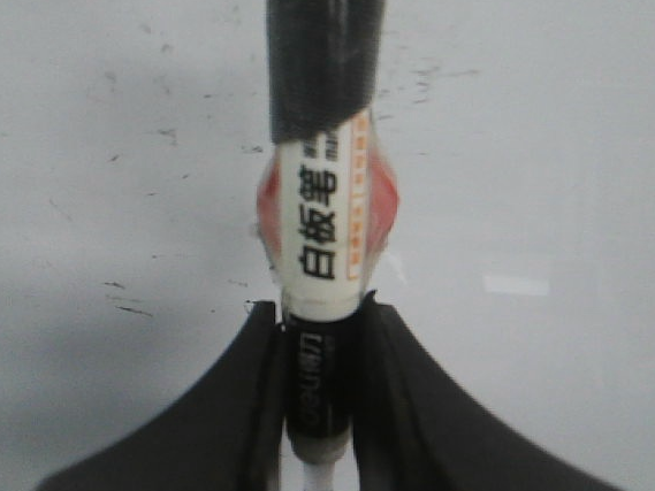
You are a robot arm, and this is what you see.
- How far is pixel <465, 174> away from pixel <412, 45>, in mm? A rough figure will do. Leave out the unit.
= 49
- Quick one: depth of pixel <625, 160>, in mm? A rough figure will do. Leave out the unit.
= 194
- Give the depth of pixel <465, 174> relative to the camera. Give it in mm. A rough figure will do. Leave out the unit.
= 196
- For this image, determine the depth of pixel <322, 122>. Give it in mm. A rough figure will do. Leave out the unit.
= 80
